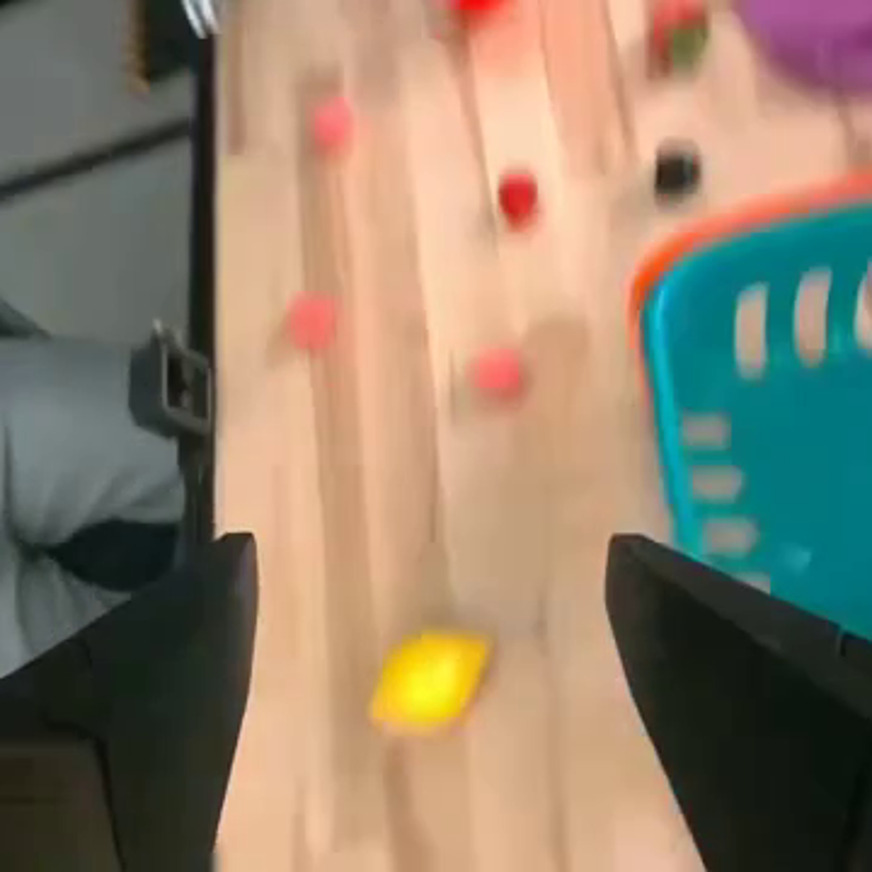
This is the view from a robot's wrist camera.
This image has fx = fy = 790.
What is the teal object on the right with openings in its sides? A plastic basket
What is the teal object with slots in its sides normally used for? It is normally used for holding or carrying things.
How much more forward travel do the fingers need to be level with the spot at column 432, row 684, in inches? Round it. 8
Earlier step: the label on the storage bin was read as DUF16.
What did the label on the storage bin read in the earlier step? The label on the storage bin read DUF16.
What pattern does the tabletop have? Wood-grain planks
